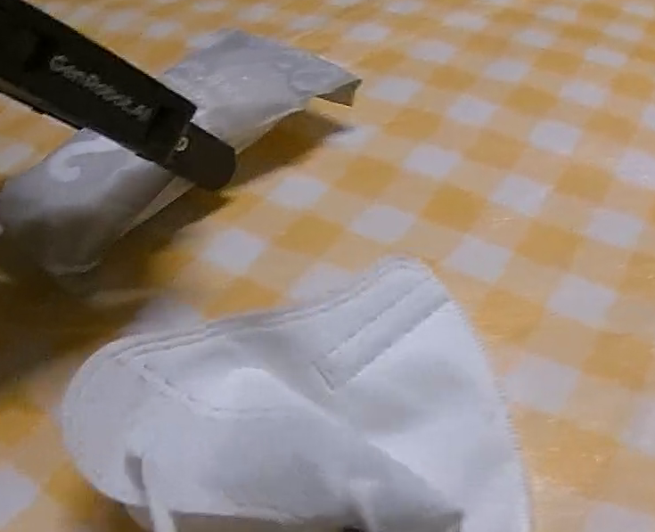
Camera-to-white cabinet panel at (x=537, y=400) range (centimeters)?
This image doesn't seem to have a white cabinet panel in it.
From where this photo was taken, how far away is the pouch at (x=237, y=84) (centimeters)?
Approximately 26.4 cm.
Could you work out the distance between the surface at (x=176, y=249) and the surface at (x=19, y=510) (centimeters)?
Approximately 11.2 cm.
